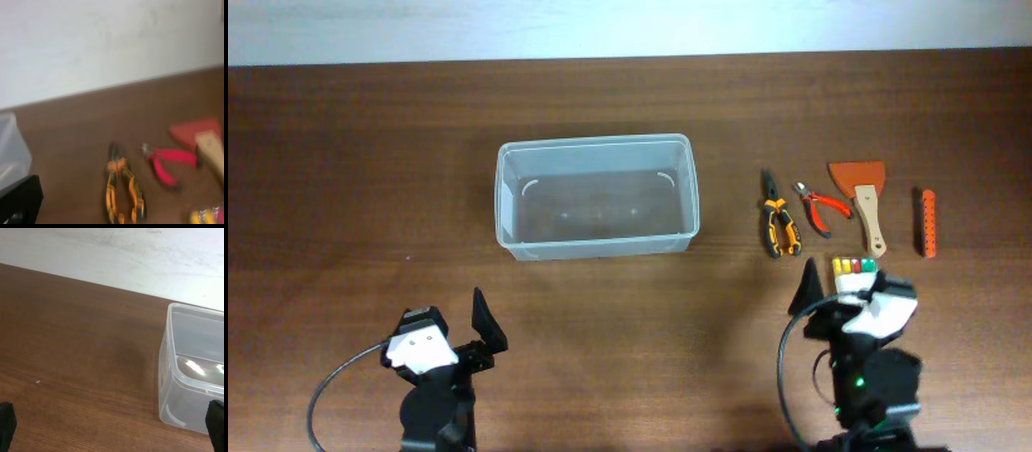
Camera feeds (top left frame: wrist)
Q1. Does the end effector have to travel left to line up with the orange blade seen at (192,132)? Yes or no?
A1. no

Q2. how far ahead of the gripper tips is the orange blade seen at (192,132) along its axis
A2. Projected onto the approach axis, the distance from the fingertips to the orange blade seen at (192,132) comes to 10 in.

